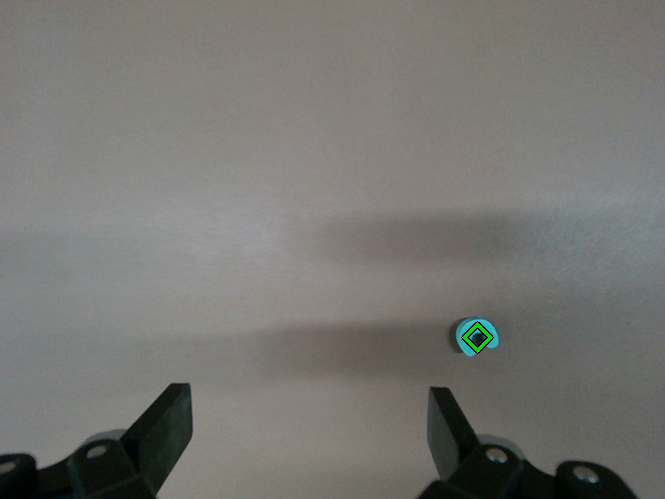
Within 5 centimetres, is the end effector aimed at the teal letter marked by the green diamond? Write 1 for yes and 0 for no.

0

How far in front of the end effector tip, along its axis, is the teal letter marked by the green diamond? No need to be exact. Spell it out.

Nine centimetres

